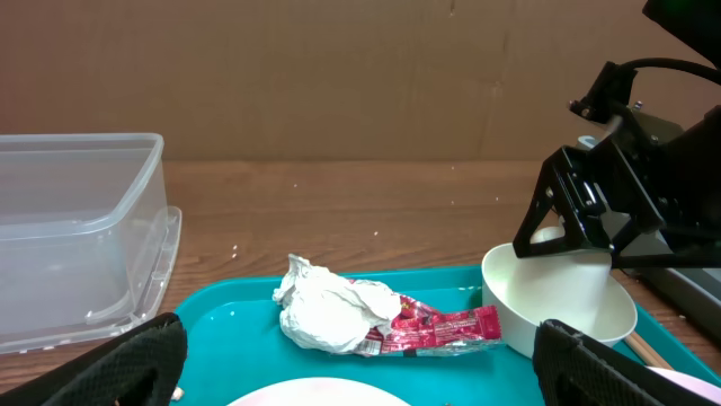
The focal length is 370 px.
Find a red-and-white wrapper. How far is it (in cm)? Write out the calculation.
Position in the image: (432, 333)
Edge pixels: (427, 306), (427, 355)
Size in the image = 355 − 306 = 49 px
Actual size ≈ 3.9 cm
Distance = focal length × actual size / size in the image = 370 × 3.9 / 49 = 29.4 cm
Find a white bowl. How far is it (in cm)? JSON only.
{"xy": [616, 316], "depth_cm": 28.8}
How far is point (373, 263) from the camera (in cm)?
39.2
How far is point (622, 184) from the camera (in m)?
0.211
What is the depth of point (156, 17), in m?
0.482
